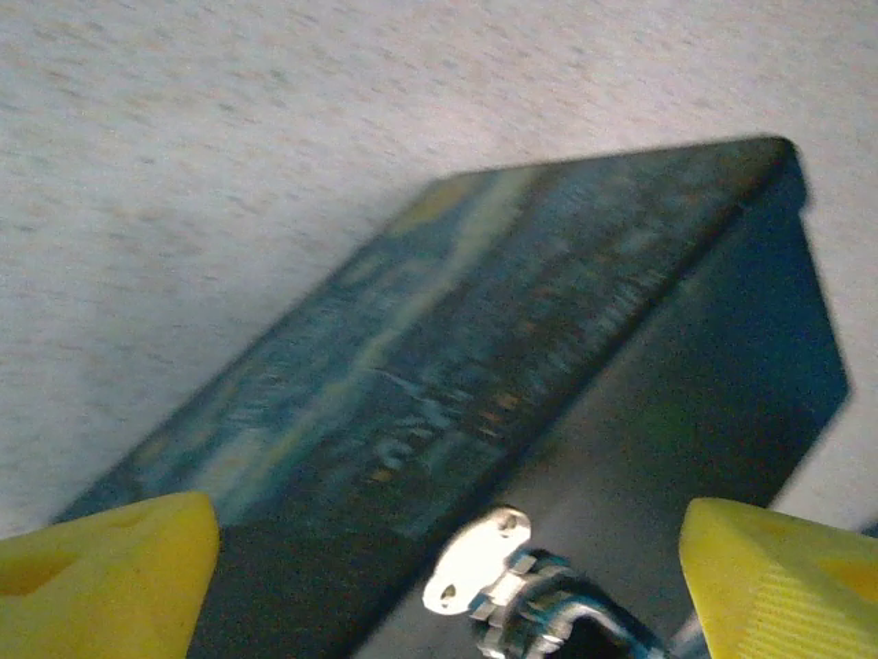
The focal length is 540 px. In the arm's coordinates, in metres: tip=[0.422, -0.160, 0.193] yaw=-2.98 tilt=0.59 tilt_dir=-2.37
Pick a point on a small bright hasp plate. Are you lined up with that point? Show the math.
Small bright hasp plate: pixel (476, 558)
Where the gripper would land: (328, 412)
Error right in the picture ≈ 0.013 m
Error up in the picture ≈ -0.015 m
Picture right, in the arm's axes = (cos(yaw), sin(yaw)) = (cos(-2.98), sin(-2.98)) = (-0.987, -0.161)
Picture up, in the arm's axes = (-sin(yaw), cos(yaw)) = (0.161, -0.987)
Move = error right · picture right + error up · picture up = 0.013 · (-0.987, -0.161) + (-0.015) · (0.161, -0.987) = (-0.015, 0.013) m
Goal = tip + move = (0.422, -0.160) + (-0.015, 0.013) = (0.407, -0.147) m
Length of the move = √((-0.015)² + 0.013²) = 0.01985 m
Lined up (within 0.02 m)? 0.01985 < 0.02, so yes
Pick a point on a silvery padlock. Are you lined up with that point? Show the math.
Silvery padlock: pixel (549, 621)
Where the gripper would land: (328, 412)
Error right in the picture ≈ 0.025 m
Error up in the picture ≈ -0.028 m
Picture right, in the arm's axes = (cos(yaw), sin(yaw)) = (cos(-2.98), sin(-2.98)) = (-0.987, -0.161)
Picture up, in the arm's axes = (-sin(yaw), cos(yaw)) = (0.161, -0.987)
Move = error right · picture right + error up · picture up = 0.025 · (-0.987, -0.161) + (-0.028) · (0.161, -0.987) = (-0.029, 0.024) m
Goal = tip + move = (0.422, -0.160) + (-0.029, 0.024) = (0.393, -0.136) m
Length of the move = √((-0.029)² + 0.024²) = 0.038 m
Lined up (within 0.02 m)? 0.038 ≥ 0.02, so no
